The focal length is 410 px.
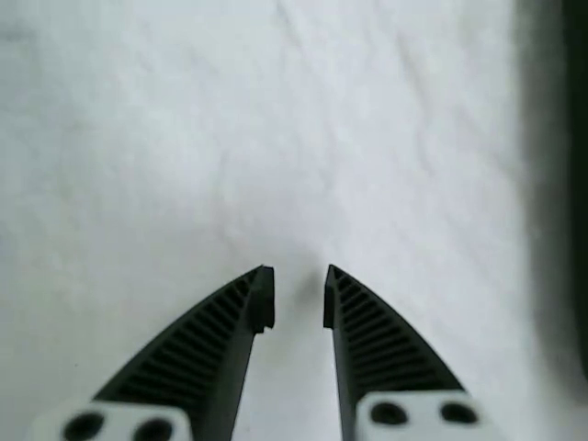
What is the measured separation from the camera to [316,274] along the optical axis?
0.470 ft

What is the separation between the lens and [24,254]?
145 millimetres

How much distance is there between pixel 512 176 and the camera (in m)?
0.136

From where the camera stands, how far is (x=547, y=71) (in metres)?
0.132

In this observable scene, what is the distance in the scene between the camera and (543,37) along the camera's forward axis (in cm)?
13.1

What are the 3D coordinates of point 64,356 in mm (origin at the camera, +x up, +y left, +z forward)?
(-49, 81, 148)

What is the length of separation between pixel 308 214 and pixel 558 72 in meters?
0.091

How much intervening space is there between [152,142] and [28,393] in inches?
3.93

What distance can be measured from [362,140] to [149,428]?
0.104 meters

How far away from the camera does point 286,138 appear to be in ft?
0.462

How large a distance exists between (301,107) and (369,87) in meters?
0.023

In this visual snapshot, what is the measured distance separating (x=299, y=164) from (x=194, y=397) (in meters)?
0.083

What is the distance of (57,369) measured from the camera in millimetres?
147

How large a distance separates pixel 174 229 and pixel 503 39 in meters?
0.125

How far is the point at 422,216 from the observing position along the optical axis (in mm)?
139

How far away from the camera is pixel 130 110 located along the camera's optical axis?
14.3cm

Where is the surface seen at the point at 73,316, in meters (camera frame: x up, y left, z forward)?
(-0.034, 0.078, 0.148)

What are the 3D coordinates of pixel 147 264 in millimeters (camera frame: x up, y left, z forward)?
(-16, 52, 147)
